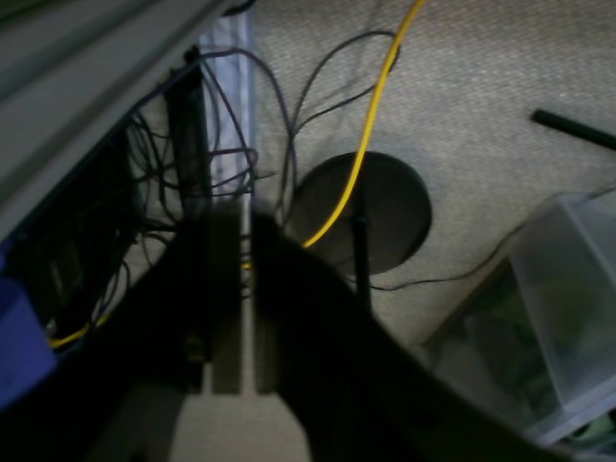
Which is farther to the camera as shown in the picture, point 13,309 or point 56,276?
point 56,276

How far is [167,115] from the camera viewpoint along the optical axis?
0.625 m

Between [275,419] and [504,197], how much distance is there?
77.2 centimetres

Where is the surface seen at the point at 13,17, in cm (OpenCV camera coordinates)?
(-10.5, -7.6, 15.3)

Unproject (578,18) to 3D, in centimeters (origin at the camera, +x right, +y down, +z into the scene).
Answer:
(30.7, -24.3, 58.9)

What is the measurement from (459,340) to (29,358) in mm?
806

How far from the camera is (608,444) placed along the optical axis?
1.961 feet

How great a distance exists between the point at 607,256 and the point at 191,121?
1.847 feet

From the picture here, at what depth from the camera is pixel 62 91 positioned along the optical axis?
0.584 feet

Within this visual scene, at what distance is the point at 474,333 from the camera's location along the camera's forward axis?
81.1 cm

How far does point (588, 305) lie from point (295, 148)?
0.428 meters

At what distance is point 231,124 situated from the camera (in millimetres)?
634

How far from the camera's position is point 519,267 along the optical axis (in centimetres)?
75.9

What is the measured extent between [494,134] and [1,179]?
0.649 metres

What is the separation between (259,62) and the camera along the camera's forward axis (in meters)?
0.613

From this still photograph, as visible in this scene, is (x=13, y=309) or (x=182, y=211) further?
(x=182, y=211)

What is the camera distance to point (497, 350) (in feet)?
2.431

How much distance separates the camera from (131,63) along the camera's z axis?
0.241 m

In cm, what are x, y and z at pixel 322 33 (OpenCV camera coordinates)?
(1.5, -24.8, 59.9)

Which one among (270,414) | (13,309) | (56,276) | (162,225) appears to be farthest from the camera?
(270,414)

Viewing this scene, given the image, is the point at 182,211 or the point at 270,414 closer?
the point at 182,211

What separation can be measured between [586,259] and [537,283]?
81mm

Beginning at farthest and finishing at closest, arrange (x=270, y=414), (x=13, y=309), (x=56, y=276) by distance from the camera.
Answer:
(x=270, y=414)
(x=56, y=276)
(x=13, y=309)
